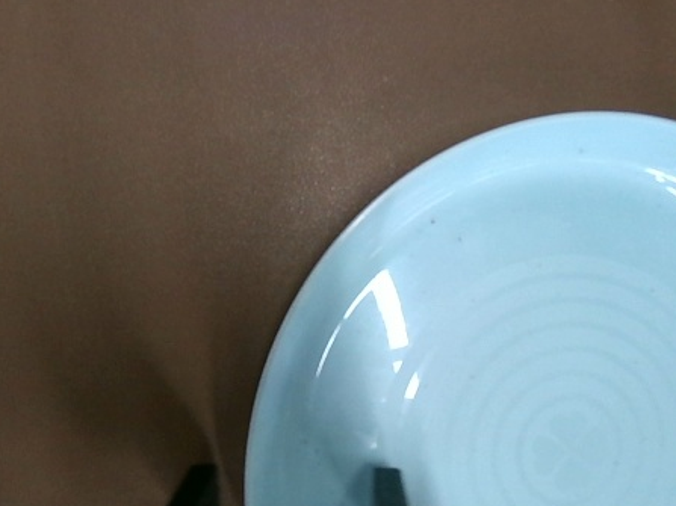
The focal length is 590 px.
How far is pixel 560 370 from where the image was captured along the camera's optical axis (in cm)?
16.6

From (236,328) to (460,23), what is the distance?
10.5 cm

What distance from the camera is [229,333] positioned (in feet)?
0.509

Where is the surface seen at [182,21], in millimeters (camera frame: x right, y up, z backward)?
(-41, 60, -156)

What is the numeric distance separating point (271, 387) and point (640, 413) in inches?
4.32

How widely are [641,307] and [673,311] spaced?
0.035 feet

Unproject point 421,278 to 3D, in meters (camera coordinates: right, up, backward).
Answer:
(0.023, -0.007, -0.161)

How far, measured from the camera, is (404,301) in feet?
0.525

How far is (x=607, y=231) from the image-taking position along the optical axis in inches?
6.64

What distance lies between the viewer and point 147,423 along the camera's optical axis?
151 millimetres

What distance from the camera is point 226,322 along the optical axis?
0.155 m

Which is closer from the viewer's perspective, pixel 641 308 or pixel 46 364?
pixel 46 364

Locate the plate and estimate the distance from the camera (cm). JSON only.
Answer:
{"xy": [561, 408], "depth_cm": 16.6}

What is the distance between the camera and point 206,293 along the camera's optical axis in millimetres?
154

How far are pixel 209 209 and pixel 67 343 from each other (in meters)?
0.050

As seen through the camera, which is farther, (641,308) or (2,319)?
(641,308)

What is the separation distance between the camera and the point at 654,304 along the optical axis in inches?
6.72
